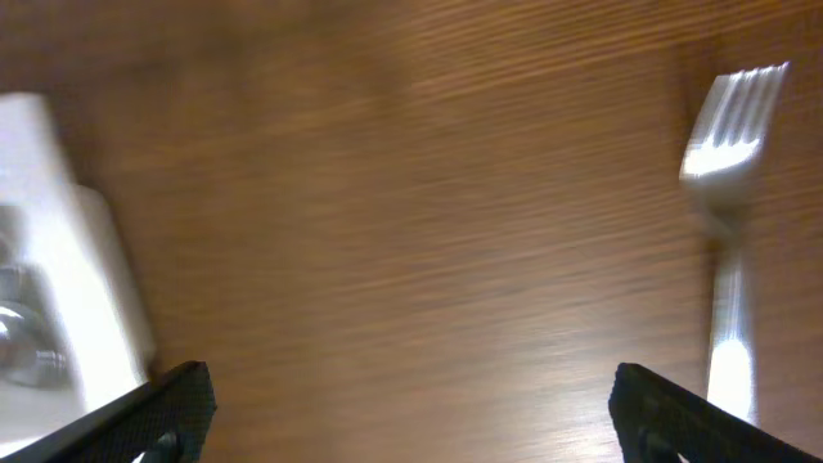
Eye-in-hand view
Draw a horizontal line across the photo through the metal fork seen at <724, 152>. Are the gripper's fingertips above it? no
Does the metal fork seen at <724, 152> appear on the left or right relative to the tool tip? right
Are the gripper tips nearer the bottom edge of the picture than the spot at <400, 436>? no
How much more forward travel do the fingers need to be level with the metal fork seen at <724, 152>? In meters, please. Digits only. 0.11
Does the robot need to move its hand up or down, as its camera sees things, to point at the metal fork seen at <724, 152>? up
